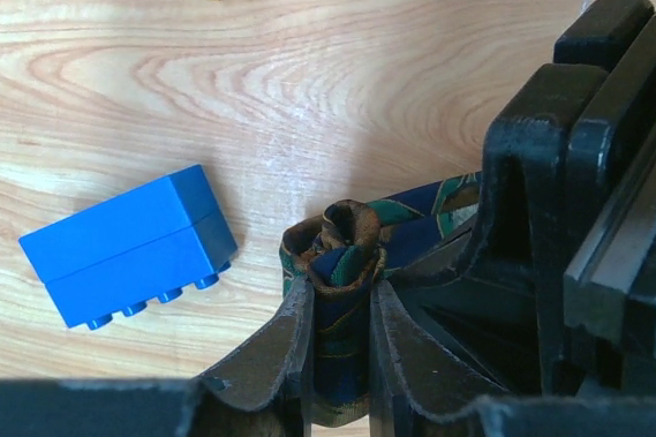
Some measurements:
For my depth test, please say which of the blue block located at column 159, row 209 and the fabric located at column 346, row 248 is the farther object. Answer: blue block
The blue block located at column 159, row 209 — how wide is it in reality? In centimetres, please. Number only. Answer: 1.9
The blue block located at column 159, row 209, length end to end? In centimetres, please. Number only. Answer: 7.0
